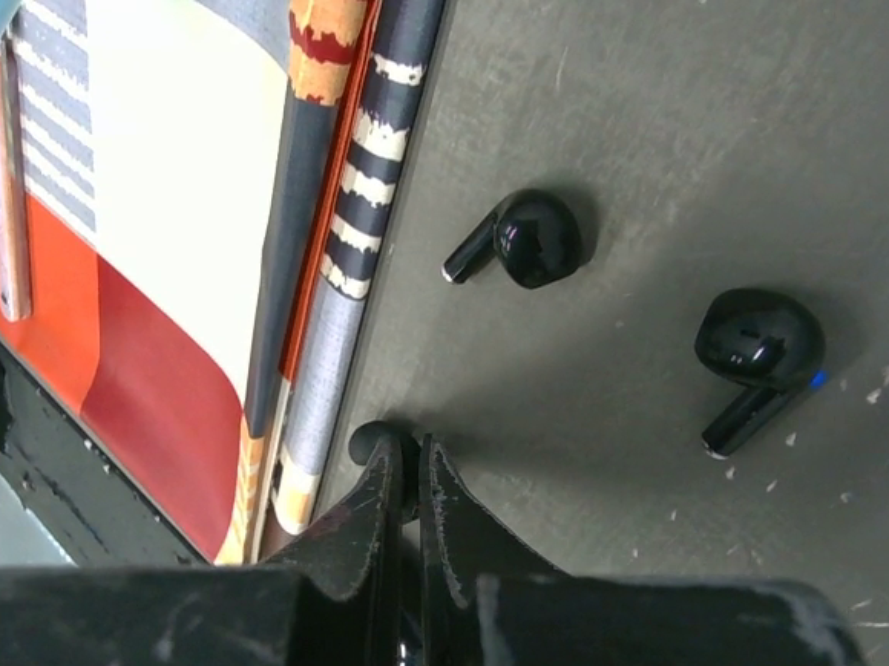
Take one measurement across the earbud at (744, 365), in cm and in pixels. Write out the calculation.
Real size ≈ 2.0 cm
Edge pixels: (703, 317), (781, 408)
Size in pixels = √((781 - 703)² + (408 - 317)²) = 120 px
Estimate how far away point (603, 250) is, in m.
0.109
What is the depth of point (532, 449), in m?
0.135
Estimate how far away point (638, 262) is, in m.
0.106
